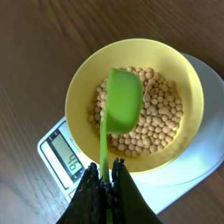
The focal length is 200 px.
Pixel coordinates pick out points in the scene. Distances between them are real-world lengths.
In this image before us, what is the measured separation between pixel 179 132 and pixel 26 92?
22.7 cm

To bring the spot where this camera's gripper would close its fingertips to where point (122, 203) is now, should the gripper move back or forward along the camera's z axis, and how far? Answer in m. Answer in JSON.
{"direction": "back", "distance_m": 0.033}

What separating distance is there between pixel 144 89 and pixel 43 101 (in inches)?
6.21

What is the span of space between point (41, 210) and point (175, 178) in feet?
0.586

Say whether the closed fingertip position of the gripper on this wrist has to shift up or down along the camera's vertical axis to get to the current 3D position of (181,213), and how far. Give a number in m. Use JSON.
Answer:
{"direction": "down", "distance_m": 0.075}

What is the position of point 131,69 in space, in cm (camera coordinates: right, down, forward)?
(2.0, -4.5, 21.3)

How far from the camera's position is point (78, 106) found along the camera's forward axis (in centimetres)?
20.2

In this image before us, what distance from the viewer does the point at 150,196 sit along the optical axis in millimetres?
212

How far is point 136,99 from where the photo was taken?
123 mm

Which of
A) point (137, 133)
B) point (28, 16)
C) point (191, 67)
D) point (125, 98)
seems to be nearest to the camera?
point (125, 98)

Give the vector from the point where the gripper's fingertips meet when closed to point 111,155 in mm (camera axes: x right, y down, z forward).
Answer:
(5, 8, 101)

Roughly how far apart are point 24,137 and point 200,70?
246 millimetres

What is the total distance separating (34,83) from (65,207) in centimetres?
18.2

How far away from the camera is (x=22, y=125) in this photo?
293 millimetres

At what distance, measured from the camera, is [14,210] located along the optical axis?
0.271m

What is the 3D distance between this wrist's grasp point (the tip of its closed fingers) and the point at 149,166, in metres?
0.080

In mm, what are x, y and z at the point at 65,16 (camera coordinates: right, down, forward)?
(-73, -149, 311)

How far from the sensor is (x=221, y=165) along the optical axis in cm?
22.1

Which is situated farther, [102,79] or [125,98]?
[102,79]

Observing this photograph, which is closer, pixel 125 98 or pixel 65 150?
pixel 125 98

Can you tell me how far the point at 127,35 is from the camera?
10.96 inches

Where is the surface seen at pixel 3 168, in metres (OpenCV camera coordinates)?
(-0.159, 0.083, 0.288)

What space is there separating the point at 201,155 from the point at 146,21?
18.8 cm

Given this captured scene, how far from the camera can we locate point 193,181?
20.4cm

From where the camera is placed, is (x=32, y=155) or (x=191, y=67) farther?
(x=32, y=155)

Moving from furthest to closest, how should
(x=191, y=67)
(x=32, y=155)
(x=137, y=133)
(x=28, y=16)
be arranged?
(x=28, y=16), (x=32, y=155), (x=137, y=133), (x=191, y=67)

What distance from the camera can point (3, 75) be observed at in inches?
12.64
